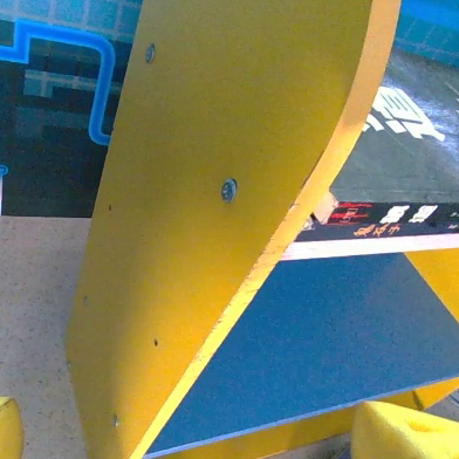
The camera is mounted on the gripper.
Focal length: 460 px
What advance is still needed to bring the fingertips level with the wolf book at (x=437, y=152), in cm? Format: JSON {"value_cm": 16.9}
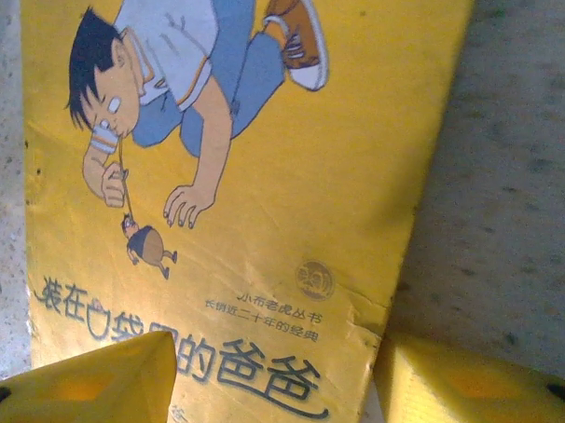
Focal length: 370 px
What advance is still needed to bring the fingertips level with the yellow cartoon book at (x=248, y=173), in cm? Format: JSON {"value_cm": 1.8}
